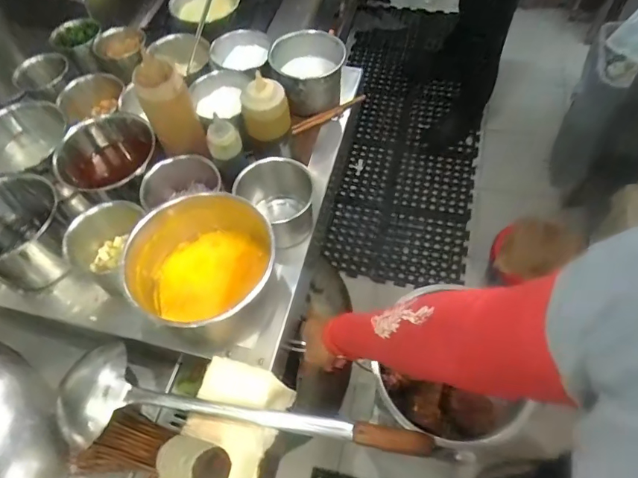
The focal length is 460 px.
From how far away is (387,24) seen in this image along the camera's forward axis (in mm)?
2094

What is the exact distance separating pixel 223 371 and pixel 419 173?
1.332 metres

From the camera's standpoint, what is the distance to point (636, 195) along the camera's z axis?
4.273 ft

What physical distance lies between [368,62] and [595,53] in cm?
102.6

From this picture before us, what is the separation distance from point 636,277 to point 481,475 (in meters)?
0.619

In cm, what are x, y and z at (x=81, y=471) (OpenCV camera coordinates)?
(-32.2, 31.6, 62.2)

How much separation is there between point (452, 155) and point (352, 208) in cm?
47.7

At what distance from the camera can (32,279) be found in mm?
702

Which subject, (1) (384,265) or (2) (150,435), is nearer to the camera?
(2) (150,435)

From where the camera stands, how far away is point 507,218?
174.1cm

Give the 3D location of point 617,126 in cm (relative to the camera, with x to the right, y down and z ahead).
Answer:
(91.6, -34.6, 140.8)

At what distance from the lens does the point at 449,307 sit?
45.8cm

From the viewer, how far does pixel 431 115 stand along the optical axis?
2238 millimetres

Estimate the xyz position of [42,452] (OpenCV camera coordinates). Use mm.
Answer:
(-363, 281, 603)

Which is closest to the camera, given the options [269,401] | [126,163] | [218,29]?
[269,401]

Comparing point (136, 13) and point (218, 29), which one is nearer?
point (218, 29)

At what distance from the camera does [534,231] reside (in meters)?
1.289

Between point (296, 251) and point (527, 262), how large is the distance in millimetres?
839

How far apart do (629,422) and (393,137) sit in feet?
5.672

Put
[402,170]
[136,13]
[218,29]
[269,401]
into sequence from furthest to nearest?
1. [402,170]
2. [136,13]
3. [218,29]
4. [269,401]

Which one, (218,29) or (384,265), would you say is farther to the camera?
(384,265)

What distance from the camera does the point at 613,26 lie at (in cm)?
150.2

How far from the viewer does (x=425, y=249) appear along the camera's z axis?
1609 millimetres
